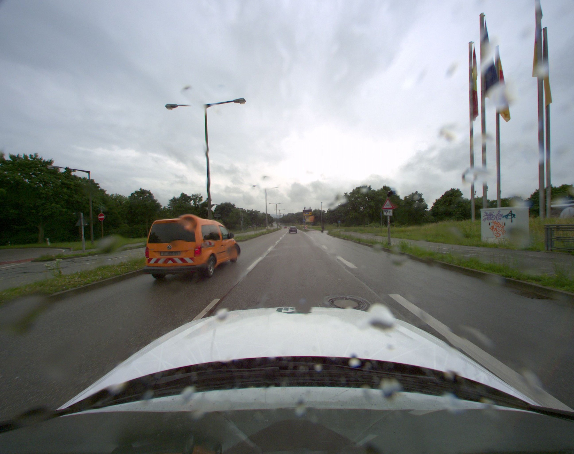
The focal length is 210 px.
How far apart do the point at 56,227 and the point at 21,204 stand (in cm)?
1337

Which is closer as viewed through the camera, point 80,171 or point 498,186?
point 80,171

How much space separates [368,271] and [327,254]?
3866mm

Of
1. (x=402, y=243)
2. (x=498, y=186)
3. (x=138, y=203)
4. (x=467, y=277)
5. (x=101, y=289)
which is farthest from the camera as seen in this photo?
(x=138, y=203)

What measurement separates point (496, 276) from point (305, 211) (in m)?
55.2

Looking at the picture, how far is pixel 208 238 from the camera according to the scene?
6424 mm

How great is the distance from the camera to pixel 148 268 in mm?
4906

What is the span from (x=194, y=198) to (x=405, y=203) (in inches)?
2567

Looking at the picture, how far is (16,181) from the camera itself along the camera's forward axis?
30699mm

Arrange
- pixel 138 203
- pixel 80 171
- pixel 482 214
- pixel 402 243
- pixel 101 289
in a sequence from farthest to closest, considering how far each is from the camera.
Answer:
pixel 138 203 → pixel 80 171 → pixel 482 214 → pixel 402 243 → pixel 101 289

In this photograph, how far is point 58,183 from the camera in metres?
33.6

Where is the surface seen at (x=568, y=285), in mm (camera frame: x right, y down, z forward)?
(5663, 1209, 4389)

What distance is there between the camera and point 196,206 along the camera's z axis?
197 ft

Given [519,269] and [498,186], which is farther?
[498,186]

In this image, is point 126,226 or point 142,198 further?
point 126,226

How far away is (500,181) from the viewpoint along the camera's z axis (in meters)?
23.6

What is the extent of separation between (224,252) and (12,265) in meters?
13.2

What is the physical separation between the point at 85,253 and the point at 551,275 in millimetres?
22290

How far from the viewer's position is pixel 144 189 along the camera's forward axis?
169ft

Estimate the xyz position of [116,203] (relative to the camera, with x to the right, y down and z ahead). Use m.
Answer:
(-49.13, -6.17, 60.55)

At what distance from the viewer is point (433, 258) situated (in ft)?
28.2

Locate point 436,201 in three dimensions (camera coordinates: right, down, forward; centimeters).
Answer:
(4721, -774, 6987)

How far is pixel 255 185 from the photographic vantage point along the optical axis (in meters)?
48.1
